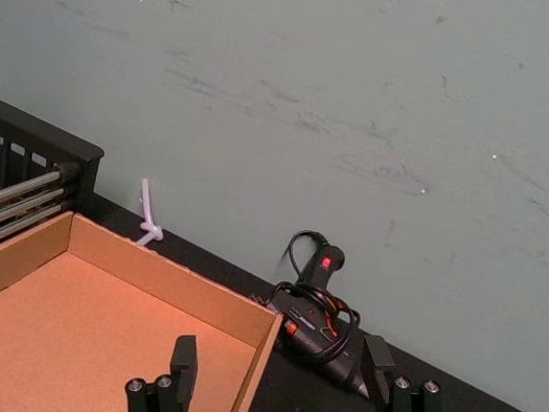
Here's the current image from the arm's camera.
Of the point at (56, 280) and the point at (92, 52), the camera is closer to the point at (56, 280).
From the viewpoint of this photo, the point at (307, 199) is forty-one centimetres away.
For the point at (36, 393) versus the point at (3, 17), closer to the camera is the point at (36, 393).
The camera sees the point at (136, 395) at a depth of fourteen centimetres.
